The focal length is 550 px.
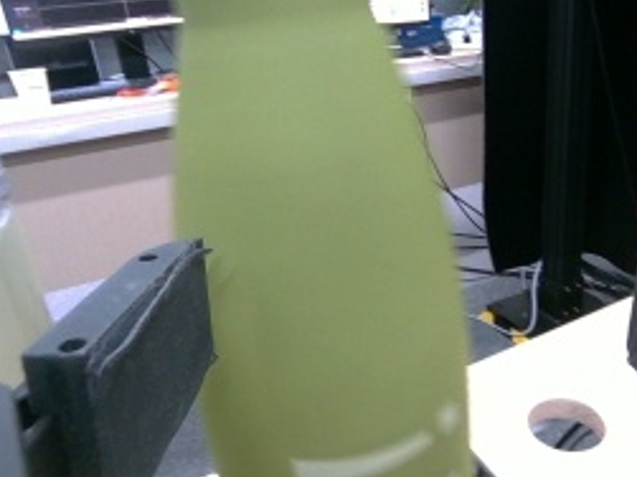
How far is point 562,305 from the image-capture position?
4.763 feet

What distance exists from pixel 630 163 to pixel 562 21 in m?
0.374

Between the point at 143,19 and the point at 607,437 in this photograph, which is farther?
the point at 143,19

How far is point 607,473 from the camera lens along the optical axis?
0.308 metres

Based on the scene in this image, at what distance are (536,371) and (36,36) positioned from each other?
160.6 cm

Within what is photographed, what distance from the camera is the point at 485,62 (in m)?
1.316

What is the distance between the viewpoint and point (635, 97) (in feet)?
3.840

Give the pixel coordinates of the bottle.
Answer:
[331, 252]

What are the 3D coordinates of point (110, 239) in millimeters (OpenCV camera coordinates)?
(-505, 2, 1416)

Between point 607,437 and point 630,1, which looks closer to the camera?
point 607,437

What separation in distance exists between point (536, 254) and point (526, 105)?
440 mm

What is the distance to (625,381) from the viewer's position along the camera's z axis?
37.5 centimetres

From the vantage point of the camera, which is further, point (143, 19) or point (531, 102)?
point (143, 19)

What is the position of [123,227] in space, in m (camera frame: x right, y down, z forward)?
(-0.476, -0.029, 1.417)

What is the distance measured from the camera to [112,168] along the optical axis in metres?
1.362

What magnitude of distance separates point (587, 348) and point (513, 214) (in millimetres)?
1128

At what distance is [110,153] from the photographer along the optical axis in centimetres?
134.8

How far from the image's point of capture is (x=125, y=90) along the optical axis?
1.458 m
